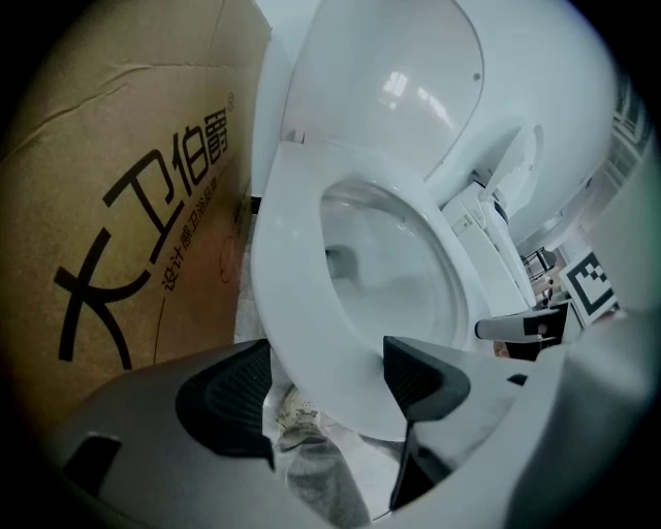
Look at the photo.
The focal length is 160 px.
Say the depth of the spot at column 240, row 143.
Answer:
27.9 cm
What's the straight distance from the spot at column 187, row 287 over to the spot at column 240, row 143?
Answer:
33.3 cm
Estimate the camera's range to the spot at column 365, row 144.
Answer:
25.9 cm
What is the distance between the camera and the spot at column 415, row 179?
Answer:
31.2 cm
Which has the larger depth value, the spot at column 187, row 287 or the spot at column 459, row 270?
Answer:
the spot at column 459, row 270
Which has more distance from the camera: the spot at column 289, row 396 or the spot at column 442, row 184?
Answer:
the spot at column 442, row 184
Please determine how far apart the spot at column 289, row 396 and the spot at column 415, row 179 are.
Answer:
62.5 cm
